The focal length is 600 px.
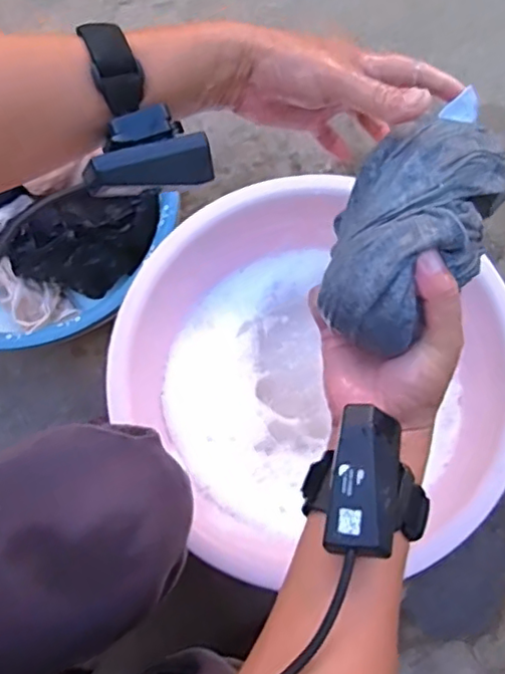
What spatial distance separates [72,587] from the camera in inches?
14.70

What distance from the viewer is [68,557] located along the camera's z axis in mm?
374

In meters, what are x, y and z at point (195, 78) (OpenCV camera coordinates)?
(-0.034, -0.155, 0.349)

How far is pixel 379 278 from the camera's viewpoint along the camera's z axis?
33.3cm

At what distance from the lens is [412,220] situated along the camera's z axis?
332mm

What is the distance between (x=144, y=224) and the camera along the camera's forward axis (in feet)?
2.713

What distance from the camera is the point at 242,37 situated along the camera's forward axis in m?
0.345

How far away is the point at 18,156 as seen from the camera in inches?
13.02

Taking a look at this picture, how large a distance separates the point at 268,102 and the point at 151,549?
29.0 cm

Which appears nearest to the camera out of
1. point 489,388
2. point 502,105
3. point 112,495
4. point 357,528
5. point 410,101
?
point 357,528

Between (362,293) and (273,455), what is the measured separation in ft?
1.444

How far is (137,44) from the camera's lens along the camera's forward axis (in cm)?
33.6

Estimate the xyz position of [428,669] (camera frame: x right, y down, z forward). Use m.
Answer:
(0.215, 0.397, 0.753)

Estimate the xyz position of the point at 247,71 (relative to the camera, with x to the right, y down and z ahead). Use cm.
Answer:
(-0.3, -16.4, 35.8)

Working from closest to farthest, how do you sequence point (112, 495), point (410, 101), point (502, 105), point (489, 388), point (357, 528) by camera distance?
point (357, 528) → point (410, 101) → point (112, 495) → point (489, 388) → point (502, 105)

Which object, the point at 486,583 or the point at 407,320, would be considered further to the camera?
the point at 486,583

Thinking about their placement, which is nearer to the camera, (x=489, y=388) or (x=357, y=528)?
(x=357, y=528)

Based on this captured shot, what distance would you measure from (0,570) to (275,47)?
1.117ft

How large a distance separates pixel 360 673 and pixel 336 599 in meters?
0.033

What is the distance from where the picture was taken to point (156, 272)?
0.709 m

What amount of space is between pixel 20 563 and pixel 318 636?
0.181 m

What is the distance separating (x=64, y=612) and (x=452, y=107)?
0.383 metres

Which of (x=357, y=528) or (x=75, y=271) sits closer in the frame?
(x=357, y=528)
